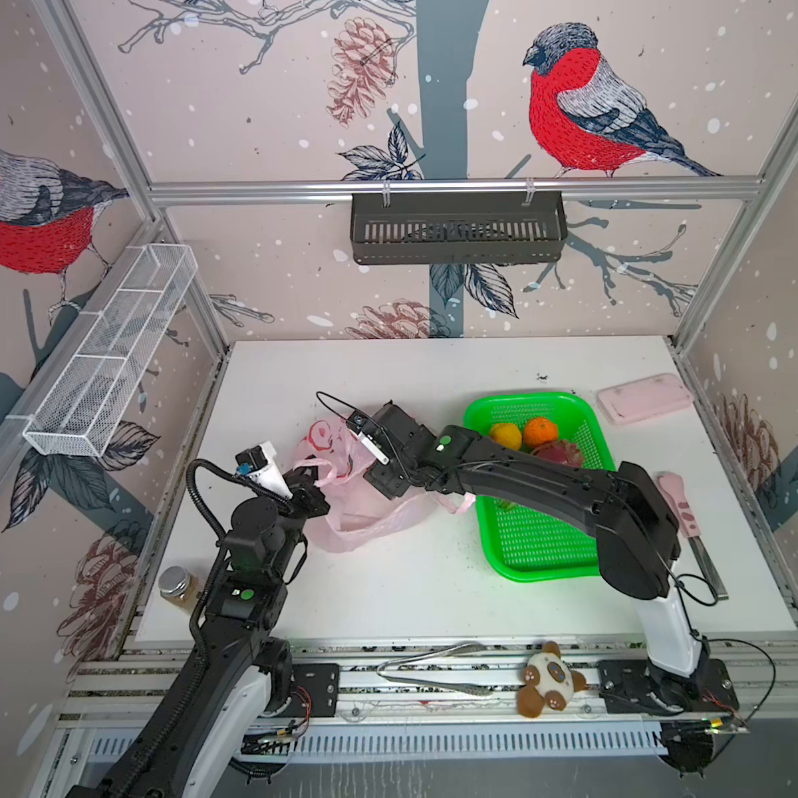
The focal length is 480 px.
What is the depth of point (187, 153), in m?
0.922
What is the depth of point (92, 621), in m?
0.803
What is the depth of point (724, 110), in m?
0.872
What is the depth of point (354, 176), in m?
0.979
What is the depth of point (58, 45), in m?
0.758
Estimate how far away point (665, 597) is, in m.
0.526
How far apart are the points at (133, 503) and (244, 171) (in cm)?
68.1
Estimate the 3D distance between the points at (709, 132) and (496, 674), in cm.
103.5
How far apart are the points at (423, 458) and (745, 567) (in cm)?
68.0
